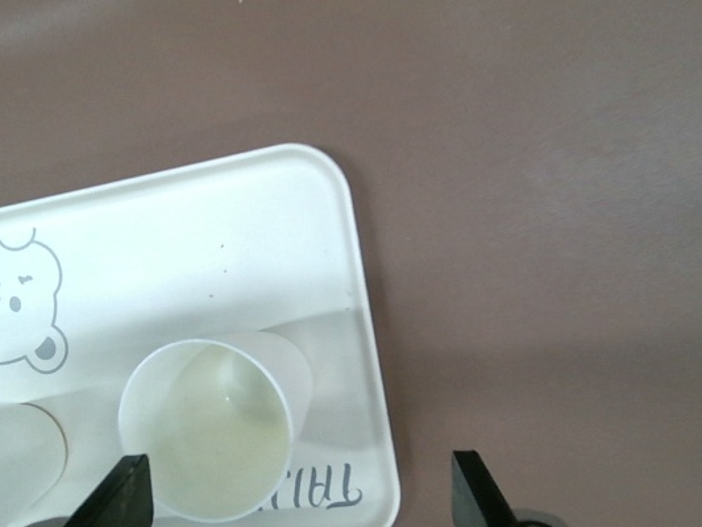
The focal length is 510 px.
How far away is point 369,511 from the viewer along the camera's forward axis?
276mm

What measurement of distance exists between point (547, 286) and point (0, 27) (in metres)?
0.352

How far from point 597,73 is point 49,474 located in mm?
379

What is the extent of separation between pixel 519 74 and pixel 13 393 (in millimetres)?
350

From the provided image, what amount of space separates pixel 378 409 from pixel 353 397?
0.049 feet

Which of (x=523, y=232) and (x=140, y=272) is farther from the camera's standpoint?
(x=140, y=272)

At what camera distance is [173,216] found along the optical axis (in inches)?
11.40

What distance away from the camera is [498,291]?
0.267 meters

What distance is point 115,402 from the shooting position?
30.0 centimetres

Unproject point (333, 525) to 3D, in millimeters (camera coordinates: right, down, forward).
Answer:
(-10, 147, 281)

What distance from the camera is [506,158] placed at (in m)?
0.265

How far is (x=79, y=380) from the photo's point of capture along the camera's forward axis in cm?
30.4

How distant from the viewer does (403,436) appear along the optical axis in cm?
27.7

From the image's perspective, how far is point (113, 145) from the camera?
11.64 inches

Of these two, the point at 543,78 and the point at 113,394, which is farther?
the point at 113,394

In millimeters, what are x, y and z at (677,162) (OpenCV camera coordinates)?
(160, -49, 253)

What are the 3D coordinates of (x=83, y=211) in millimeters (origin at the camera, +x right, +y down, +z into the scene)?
(-159, -31, 298)

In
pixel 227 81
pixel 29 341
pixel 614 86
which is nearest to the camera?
pixel 614 86

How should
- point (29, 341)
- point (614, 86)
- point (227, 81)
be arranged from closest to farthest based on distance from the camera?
point (614, 86) → point (227, 81) → point (29, 341)

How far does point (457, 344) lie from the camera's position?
10.67 inches

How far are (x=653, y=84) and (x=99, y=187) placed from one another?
297 millimetres

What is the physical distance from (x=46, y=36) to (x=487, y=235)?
0.926ft

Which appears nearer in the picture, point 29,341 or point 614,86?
point 614,86
